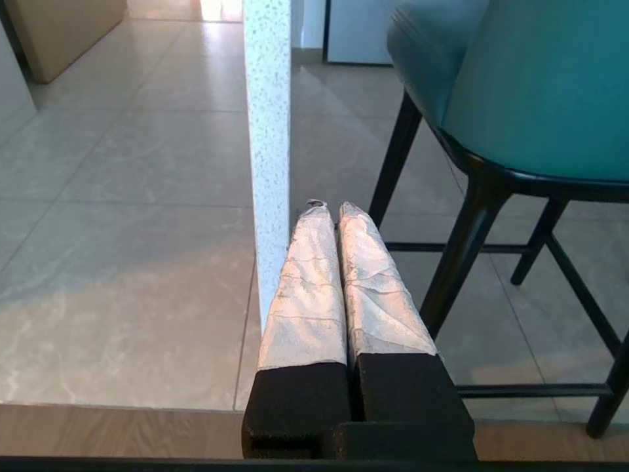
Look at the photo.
The surface at <23, 281> sits 99 centimetres from the camera.
The camera is separated from the surface at <219, 379> by 83 centimetres.
The photo places the surface at <130, 204> at a depth of 124 centimetres.
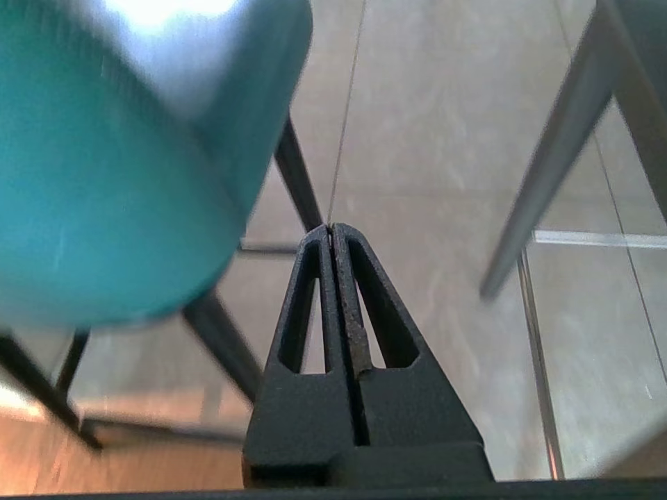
The surface at <51, 255> sits 20 centimetres from the camera.
The camera is separated from the surface at <303, 123> by 126 centimetres.
The photo places the surface at <313, 105> at a depth of 130 centimetres.
